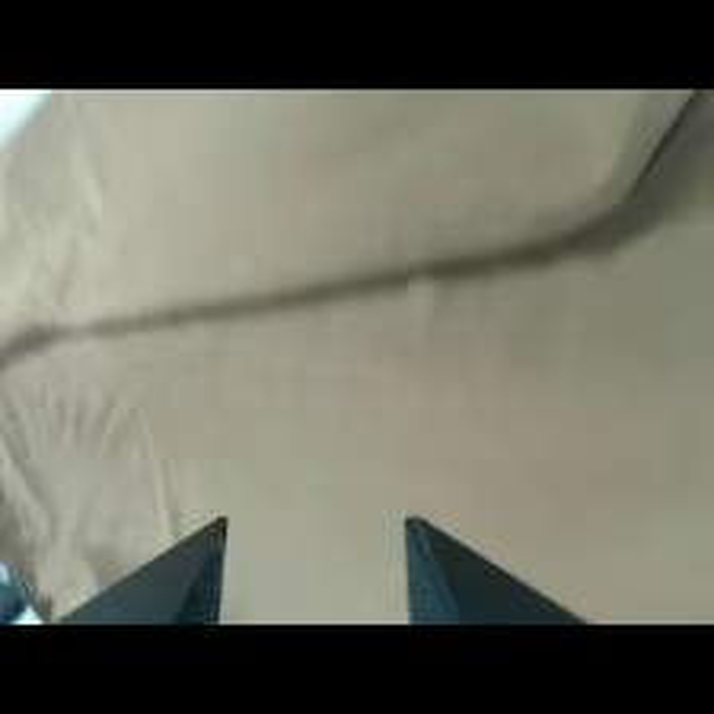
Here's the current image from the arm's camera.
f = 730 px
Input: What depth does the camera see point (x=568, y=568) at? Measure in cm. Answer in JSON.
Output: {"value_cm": 26.1}
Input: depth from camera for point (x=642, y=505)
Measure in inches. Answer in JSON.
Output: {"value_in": 9.4}
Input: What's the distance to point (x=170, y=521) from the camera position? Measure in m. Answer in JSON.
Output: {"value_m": 0.459}
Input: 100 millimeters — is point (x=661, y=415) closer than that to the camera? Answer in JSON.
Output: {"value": false}
